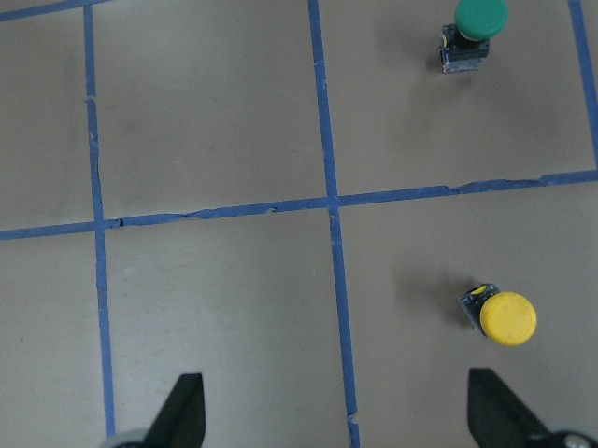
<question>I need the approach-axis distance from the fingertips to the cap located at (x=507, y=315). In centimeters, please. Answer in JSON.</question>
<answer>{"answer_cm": 14.9}</answer>
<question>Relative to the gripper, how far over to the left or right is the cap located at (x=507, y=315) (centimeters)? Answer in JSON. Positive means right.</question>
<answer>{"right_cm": 13.6}</answer>
